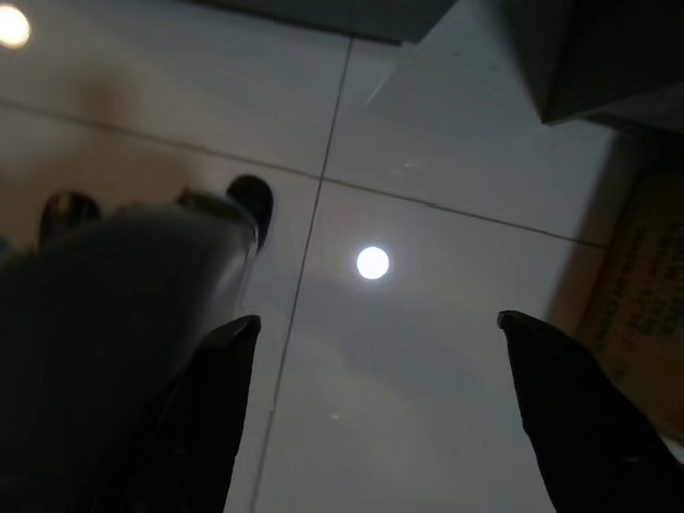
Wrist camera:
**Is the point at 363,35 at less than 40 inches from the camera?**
yes

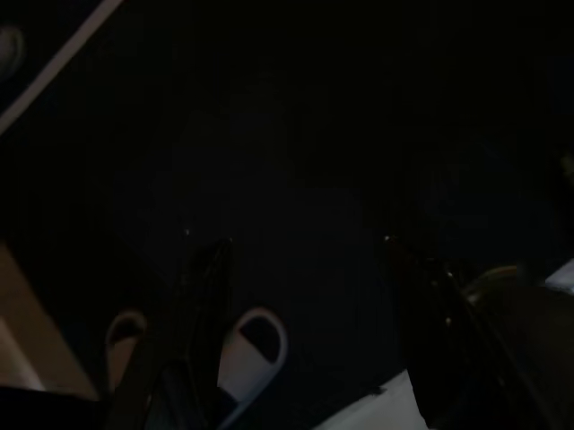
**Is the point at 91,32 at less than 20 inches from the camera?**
no

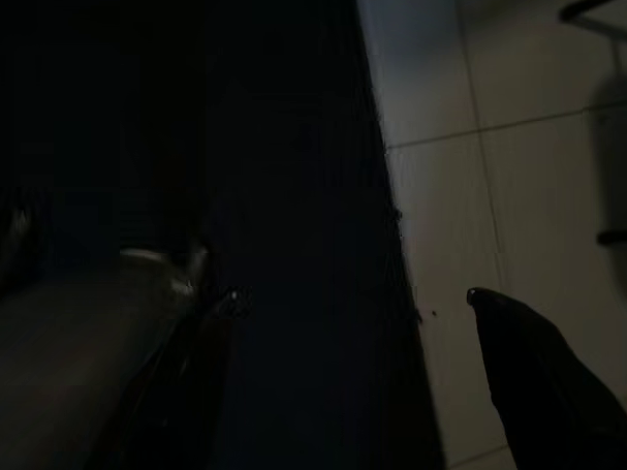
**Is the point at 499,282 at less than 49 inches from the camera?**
yes

